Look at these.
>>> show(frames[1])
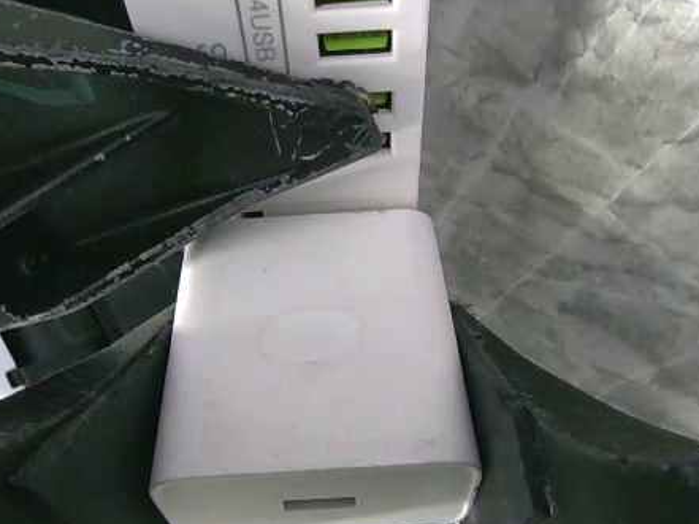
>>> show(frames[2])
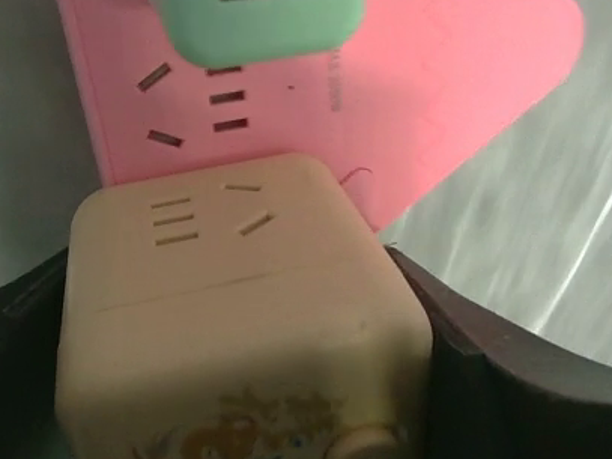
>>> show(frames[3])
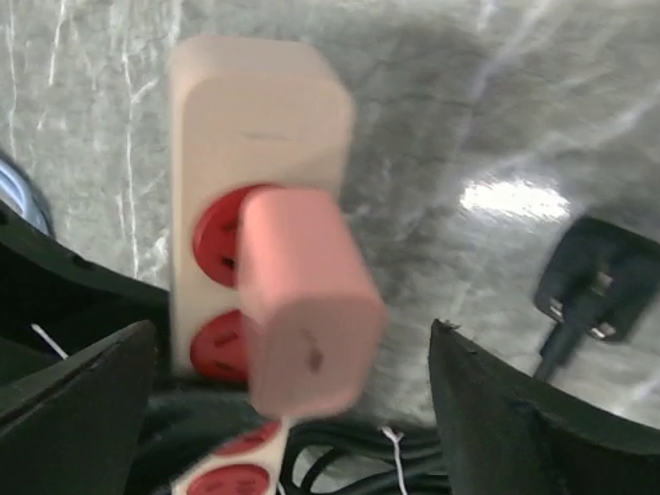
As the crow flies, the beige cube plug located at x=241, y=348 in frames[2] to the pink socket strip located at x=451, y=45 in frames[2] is 3.2 in.
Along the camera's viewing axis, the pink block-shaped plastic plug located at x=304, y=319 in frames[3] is 4.4 in out.
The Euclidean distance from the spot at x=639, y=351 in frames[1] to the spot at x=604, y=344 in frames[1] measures 0.4 in.
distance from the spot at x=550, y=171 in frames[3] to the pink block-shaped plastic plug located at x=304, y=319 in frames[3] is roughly 4.8 in
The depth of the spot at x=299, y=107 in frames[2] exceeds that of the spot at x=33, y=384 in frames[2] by 1.0 in.
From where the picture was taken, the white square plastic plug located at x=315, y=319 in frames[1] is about 4.5 in away.
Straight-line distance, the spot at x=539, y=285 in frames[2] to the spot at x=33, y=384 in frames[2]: 9.6 in.
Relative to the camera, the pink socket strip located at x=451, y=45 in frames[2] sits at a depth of 5.0 in.
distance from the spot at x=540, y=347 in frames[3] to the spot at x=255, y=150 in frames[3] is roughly 5.8 in
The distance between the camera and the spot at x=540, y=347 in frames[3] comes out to 8.5 in.
